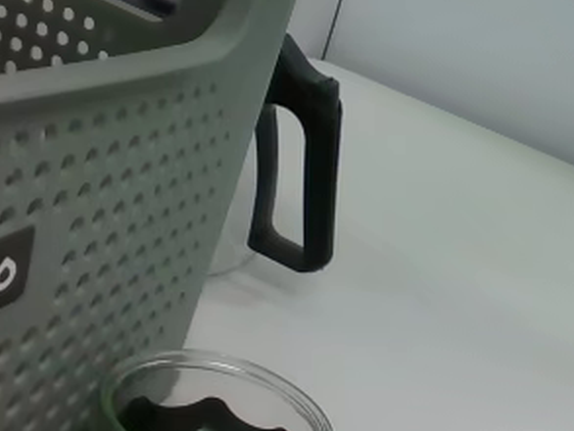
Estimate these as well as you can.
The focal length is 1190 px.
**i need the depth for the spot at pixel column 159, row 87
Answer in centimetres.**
33.3 centimetres

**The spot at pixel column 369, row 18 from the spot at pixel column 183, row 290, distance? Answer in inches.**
24.8 inches

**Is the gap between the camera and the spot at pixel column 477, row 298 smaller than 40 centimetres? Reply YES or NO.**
NO

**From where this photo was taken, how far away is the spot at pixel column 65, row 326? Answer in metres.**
0.345 metres

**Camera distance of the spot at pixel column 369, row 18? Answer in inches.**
39.6 inches

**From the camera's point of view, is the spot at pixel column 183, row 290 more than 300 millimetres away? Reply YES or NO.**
YES

